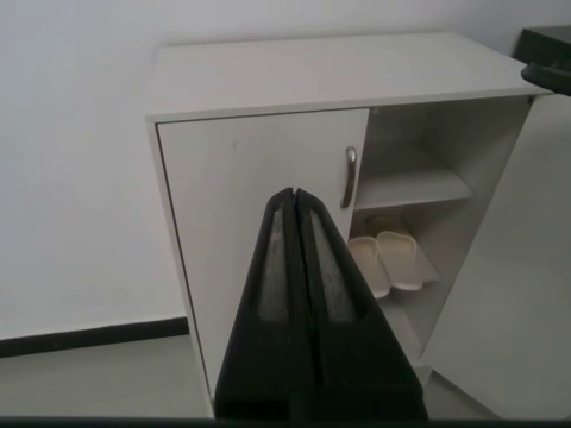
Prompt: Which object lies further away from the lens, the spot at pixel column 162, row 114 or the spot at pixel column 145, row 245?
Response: the spot at pixel column 145, row 245

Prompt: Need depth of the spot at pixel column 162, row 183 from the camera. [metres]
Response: about 0.447 m

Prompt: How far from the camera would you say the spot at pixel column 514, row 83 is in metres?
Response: about 0.496 m

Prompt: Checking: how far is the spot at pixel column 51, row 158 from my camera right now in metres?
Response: about 0.715 m

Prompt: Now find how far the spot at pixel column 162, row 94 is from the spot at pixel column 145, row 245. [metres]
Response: about 0.521 m

